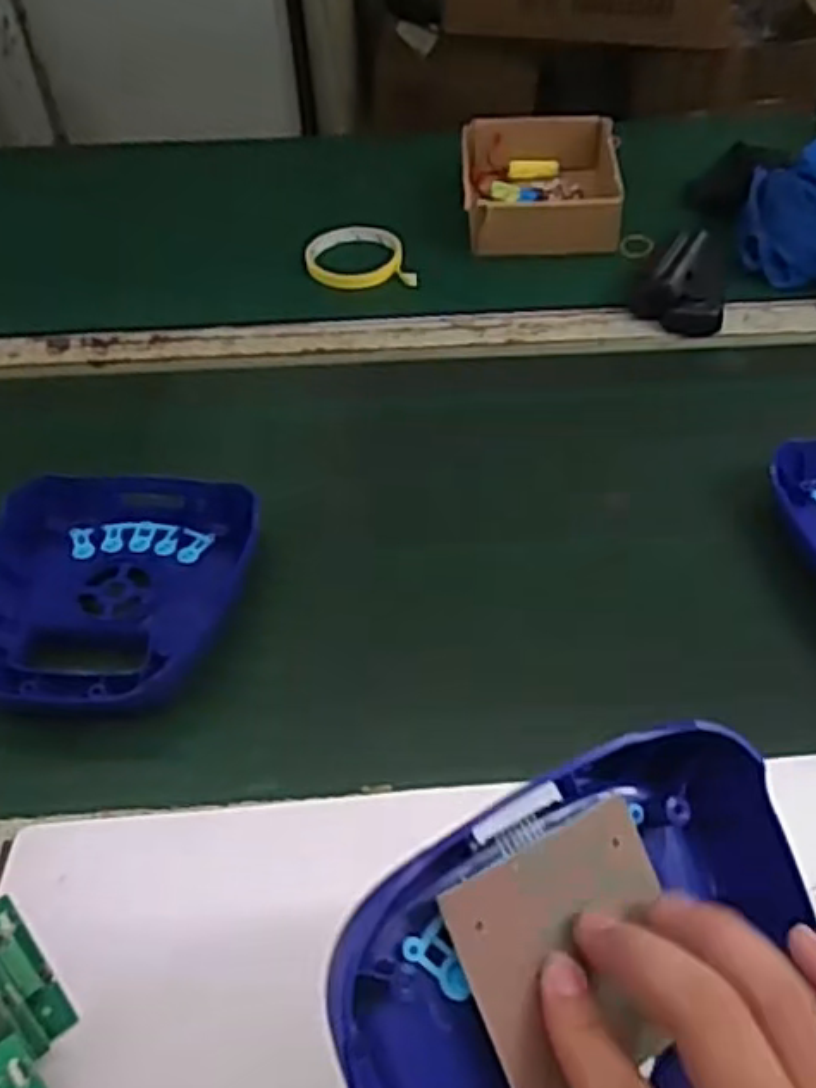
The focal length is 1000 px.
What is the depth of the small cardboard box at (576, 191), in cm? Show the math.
Edge pixels: (463, 188), (624, 188)
Real span ~ 15.3 cm
Span in the image = 624 - 463 = 161 px
Distance from the camera = focal length * real span / span in the image = 1000 * 15.3 / 161 = 95.0 cm
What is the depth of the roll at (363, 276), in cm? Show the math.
Edge pixels: (303, 260), (404, 255)
Real span ~ 9.3 cm
Span in the image = sqrt((404 - 303)**2 + (260 - 255)**2) = 101 px
Distance from the camera = focal length * real span / span in the image = 1000 * 9.3 / 101 = 92.1 cm
